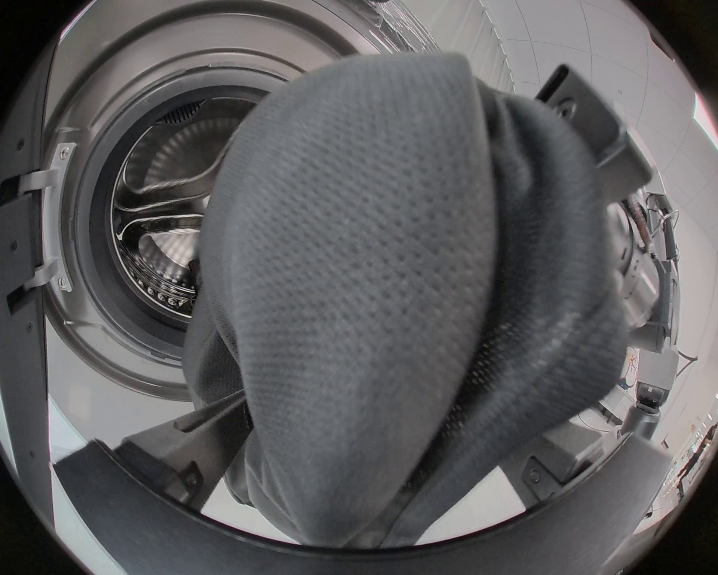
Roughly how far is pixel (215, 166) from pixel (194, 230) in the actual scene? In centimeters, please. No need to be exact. Roughly 15cm
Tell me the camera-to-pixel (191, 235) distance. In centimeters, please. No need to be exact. Roughly 34cm
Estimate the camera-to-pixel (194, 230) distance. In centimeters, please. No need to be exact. Roughly 34cm
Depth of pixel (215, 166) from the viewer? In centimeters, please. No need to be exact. Roughly 30cm
